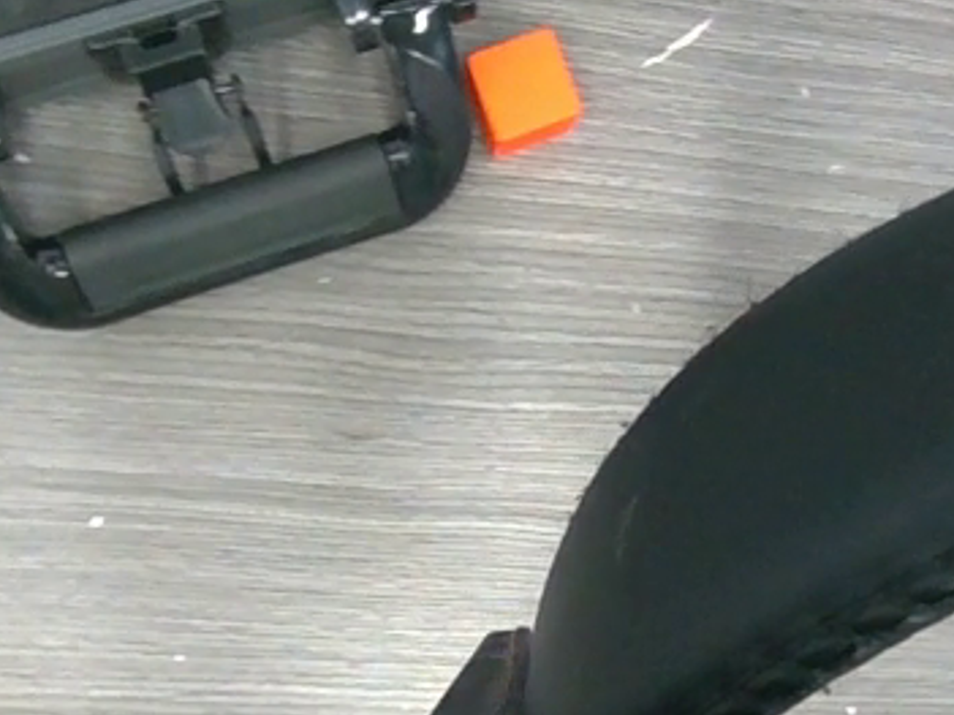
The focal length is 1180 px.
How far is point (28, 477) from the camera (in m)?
0.33
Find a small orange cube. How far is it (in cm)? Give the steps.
Location: (523, 88)
Edges: (505, 40), (542, 142)
Apparent size = sqrt((542 - 505)^2 + (142 - 40)^2) = 109 px
Real size: about 2.9 cm
Distance from the camera = focal length * real size / apparent size = 1180 * 2.9 / 109 = 31.4 cm
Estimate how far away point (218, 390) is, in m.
0.34
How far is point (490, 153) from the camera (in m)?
0.34
